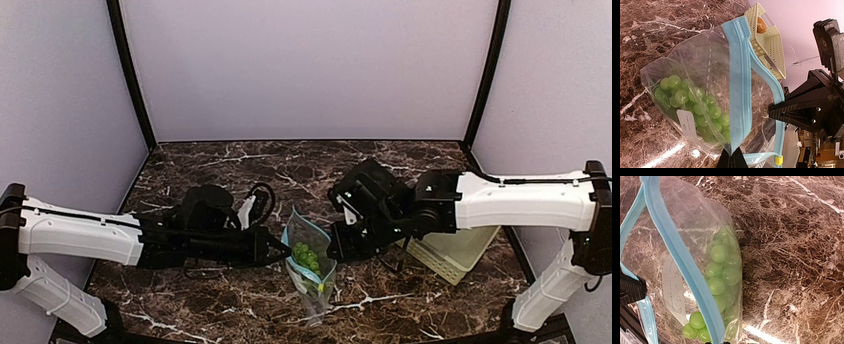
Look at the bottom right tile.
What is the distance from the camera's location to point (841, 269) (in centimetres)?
18.4

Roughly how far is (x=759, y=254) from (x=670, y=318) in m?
0.195

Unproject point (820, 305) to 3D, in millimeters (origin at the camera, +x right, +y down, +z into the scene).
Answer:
(124, 60, 189)

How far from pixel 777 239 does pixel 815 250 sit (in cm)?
5.7

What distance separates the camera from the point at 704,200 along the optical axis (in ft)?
0.835

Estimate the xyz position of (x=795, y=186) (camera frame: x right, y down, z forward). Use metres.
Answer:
(0.100, -0.114, 0.213)

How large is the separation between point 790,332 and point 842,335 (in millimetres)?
85

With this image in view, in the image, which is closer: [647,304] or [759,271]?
[647,304]

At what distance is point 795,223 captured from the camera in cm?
21.0

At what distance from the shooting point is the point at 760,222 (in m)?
0.226

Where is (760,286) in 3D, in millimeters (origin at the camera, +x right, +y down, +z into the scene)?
(40, 37, 218)

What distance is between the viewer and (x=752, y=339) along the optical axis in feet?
0.697

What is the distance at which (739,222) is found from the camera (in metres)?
0.236

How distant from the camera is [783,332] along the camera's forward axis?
0.659ft

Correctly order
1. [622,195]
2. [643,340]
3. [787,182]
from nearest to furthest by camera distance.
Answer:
1. [787,182]
2. [643,340]
3. [622,195]

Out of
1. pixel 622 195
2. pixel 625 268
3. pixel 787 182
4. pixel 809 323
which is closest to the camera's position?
pixel 625 268

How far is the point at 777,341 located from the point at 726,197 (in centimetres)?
24.0

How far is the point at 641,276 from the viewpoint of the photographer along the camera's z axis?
28.9 cm

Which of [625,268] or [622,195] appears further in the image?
[622,195]

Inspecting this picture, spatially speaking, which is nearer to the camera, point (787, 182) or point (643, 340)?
point (787, 182)

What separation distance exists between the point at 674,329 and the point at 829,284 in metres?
0.267

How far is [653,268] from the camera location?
0.915 feet

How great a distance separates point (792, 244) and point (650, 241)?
10.42 inches
